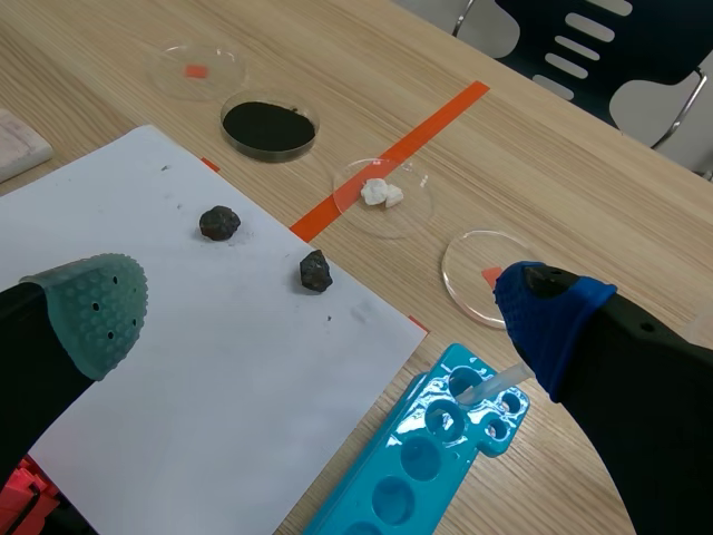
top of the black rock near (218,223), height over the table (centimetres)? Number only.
1.9

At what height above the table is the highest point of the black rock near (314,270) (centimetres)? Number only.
1.9

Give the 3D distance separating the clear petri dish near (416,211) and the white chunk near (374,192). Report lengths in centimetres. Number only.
4.0

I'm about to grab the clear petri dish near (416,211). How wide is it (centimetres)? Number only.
8.9

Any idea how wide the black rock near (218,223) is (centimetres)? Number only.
2.6

